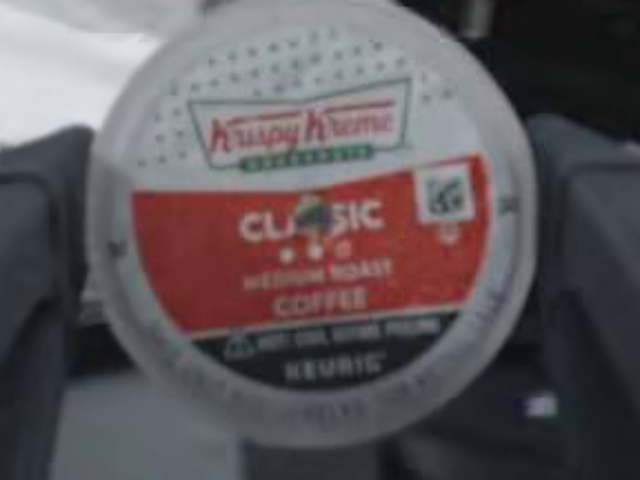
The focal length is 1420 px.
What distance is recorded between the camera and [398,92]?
0.383 ft

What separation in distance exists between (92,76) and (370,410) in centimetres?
78.8

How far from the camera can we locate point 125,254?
0.119m

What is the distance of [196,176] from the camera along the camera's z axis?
0.386 ft

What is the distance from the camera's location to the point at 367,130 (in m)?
0.117

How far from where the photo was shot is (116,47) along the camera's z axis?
0.917 metres

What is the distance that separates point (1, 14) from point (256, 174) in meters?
0.854

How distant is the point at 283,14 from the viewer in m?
0.116

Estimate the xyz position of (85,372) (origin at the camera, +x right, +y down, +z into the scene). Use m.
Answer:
(-0.109, 0.061, 0.658)

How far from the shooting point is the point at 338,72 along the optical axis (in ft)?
0.383

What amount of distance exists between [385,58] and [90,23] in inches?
33.25

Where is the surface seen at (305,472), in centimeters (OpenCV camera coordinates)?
(-0.5, 7.3, 44.8)

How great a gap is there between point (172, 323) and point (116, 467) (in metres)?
0.496

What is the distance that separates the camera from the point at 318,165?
11.7 centimetres

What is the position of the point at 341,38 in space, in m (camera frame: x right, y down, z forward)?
(0.002, -0.017, 0.117)

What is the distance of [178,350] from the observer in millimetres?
120
